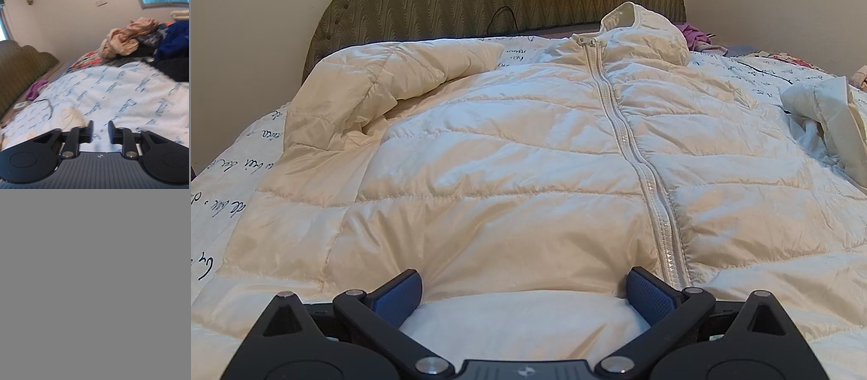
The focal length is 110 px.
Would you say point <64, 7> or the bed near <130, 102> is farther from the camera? point <64, 7>
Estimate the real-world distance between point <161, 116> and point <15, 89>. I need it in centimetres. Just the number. 140.8
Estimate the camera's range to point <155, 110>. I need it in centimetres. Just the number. 15.5
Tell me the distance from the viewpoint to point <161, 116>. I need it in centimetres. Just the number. 14.2
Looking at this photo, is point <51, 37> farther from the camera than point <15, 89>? yes
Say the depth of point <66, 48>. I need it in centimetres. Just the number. 177.9
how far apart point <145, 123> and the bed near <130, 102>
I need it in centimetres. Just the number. 5.7
